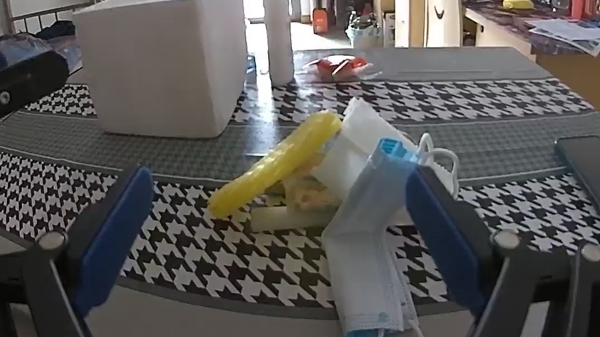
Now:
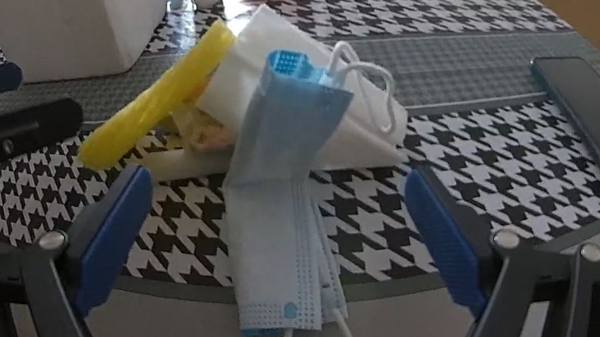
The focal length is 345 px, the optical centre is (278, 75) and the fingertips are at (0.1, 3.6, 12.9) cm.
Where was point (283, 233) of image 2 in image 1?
[372, 268]
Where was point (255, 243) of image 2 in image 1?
[352, 274]
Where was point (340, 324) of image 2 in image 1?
[415, 329]
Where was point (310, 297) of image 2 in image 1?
[395, 310]
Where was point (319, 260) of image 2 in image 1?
[397, 286]
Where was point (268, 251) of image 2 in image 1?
[363, 279]
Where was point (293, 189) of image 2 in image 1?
[374, 239]
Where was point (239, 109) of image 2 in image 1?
[346, 178]
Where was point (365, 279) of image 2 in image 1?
[429, 300]
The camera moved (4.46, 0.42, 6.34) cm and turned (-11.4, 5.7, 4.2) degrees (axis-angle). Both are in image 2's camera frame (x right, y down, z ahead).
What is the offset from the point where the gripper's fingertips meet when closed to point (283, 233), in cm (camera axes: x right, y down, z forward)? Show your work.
Match in image 1: (372, 268)
Lens distortion: too large to triangulate
Estimated depth ≈ 15.1 cm
Right of the camera ≈ 0.3 cm
Down from the camera ≈ 7.5 cm
From the fingertips = (right, down, depth) - fingertips = (0.3, 7.5, 15.1) - (0.1, 3.6, 12.9) = (0.2, 3.9, 2.2) cm
Between the fingers? no
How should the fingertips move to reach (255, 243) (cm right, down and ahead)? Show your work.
Match in image 1: (352, 274)
Lens distortion: too large to triangulate
Estimated depth ≈ 14.6 cm
Right of the camera ≈ -1.1 cm
Down from the camera ≈ 7.8 cm
From the fingertips = (right, down, depth) - fingertips = (-1.1, 7.8, 14.6) - (0.1, 3.6, 12.9) = (-1.2, 4.2, 1.7) cm
Between the fingers? no
